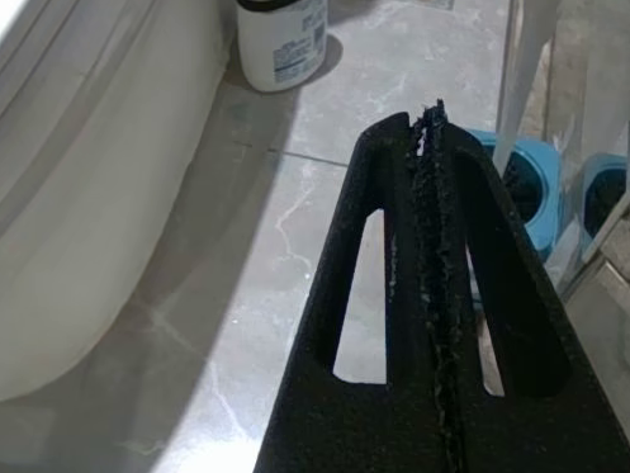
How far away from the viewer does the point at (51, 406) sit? 71.6 cm
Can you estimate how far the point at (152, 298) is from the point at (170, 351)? 5.3 cm
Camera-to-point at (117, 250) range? 71.3 cm
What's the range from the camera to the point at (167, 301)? 75.4 cm
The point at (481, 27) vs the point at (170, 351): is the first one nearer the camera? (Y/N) N
